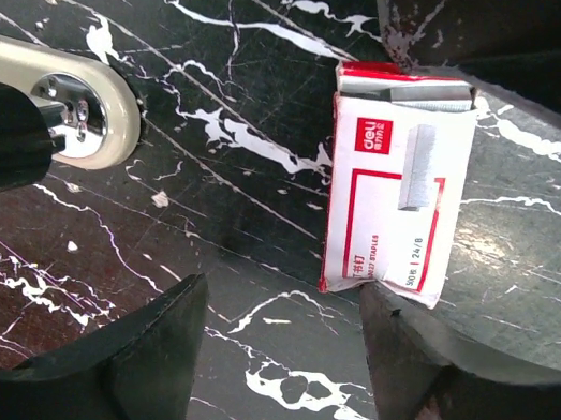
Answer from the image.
**camera to the shiny metal plate located at (83, 113) distance pls**
13.8 cm.

**Let me know the depth of the small red-and-white staple box located at (404, 204).**
12.4 cm.

**How far does the camera sit from the point at (9, 100)?**
10.3 cm.

**Which object has the greater depth, the point at (417, 330) or the point at (402, 261)?**
The point at (402, 261).

**Which of the two, the point at (79, 299) or the point at (358, 28), is further from the camera?**
The point at (79, 299).

**how far away is the point at (132, 384) from the camera in this shot**
7.7 cm.

**distance camera the point at (122, 327)**
8.8 cm.

